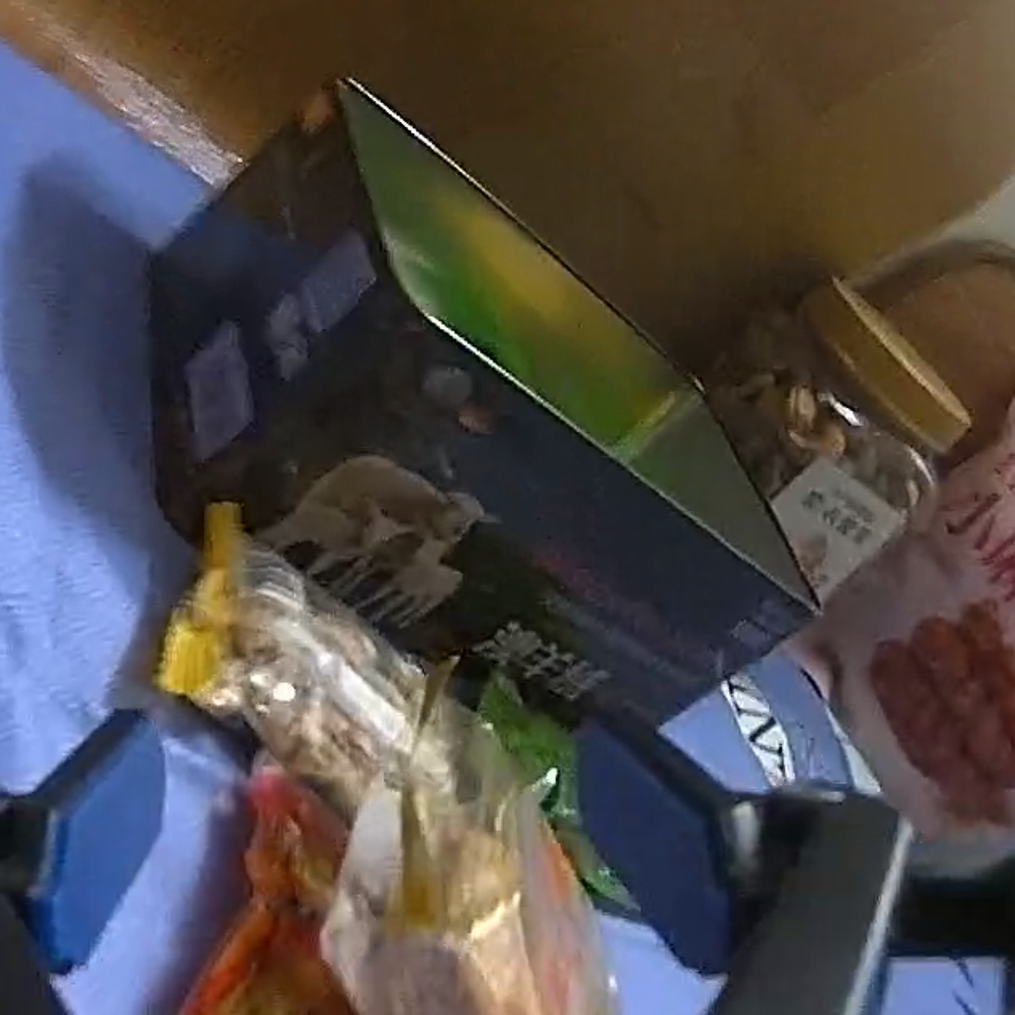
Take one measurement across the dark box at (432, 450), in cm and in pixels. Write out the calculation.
True size ≈ 21.8 cm
Opposite edges: (187, 227), (702, 696)
Apparent size = √((702 - 187)² + (696 - 227)²) = 697 px
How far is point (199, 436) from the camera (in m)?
0.288
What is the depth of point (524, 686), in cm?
35.4
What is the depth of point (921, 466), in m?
0.466
